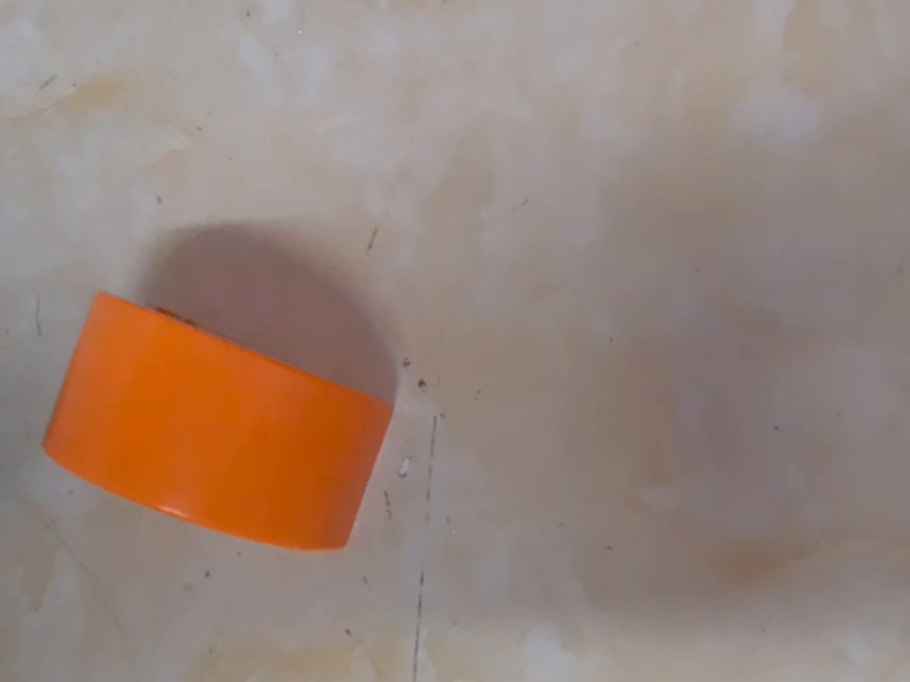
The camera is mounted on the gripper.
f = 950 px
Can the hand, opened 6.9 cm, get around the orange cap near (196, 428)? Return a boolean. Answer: True
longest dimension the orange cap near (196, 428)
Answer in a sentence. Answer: I'd say 6.1 cm.
